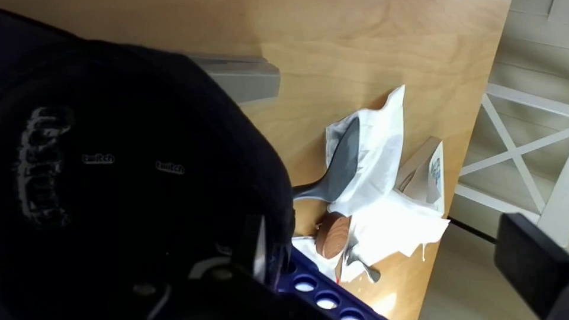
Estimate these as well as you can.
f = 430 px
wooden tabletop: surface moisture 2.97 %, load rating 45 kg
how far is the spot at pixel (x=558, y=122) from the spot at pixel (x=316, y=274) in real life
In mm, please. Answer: 1103
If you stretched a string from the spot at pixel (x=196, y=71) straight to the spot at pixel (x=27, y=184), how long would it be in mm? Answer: 146
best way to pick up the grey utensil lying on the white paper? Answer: Grip it by its narrow handle and lift gently so the thin paper under it doesn't drag along.
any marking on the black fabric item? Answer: Yes, it has the word "twitch" printed on it more than once.
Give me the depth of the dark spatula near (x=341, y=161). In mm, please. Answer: 544
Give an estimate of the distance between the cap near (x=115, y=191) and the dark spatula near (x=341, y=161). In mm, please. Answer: 295
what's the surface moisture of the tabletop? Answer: 2.97 %
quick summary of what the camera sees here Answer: A wooden tabletop with a large black fabric item on the left, a grey utensil and a brown object on crumpled white paper, a blue strip with holes, and a pale floor off to the right.
